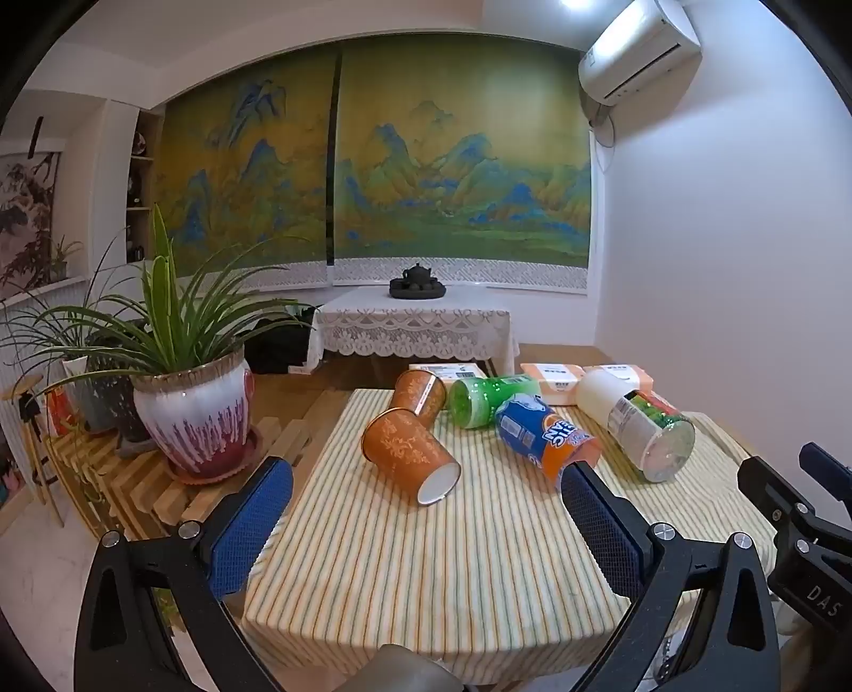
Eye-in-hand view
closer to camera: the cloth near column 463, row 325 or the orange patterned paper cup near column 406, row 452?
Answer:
the orange patterned paper cup
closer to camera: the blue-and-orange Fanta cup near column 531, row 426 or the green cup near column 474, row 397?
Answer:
the blue-and-orange Fanta cup
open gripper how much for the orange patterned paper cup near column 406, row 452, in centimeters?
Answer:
5.7 cm
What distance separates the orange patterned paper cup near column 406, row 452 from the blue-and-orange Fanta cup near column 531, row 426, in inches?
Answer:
5.5 in
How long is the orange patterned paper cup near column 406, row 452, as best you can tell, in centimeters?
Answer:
10.3 cm
